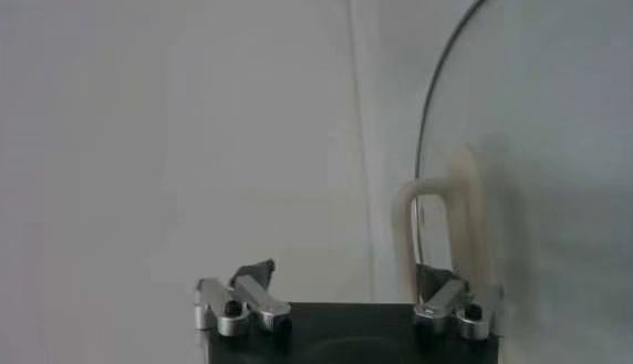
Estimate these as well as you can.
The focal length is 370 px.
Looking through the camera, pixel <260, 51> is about 52.7 centimeters away.
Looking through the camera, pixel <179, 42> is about 51.3 centimeters away.
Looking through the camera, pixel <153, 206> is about 50.7 centimeters away.
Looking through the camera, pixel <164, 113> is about 51.0 centimeters away.
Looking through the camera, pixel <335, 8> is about 54.0 centimeters away.
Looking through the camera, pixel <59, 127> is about 49.1 centimeters away.
